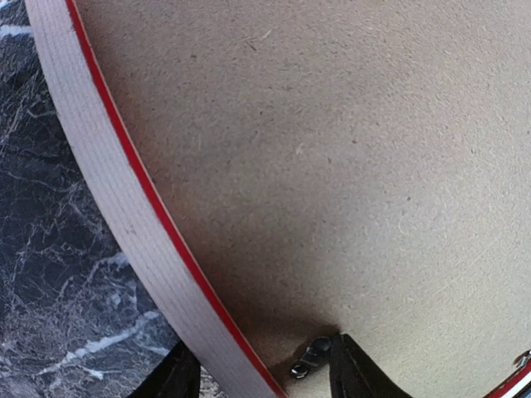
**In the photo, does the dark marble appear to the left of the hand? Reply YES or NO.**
YES

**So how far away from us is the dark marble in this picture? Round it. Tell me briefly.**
Depth: 10 cm.

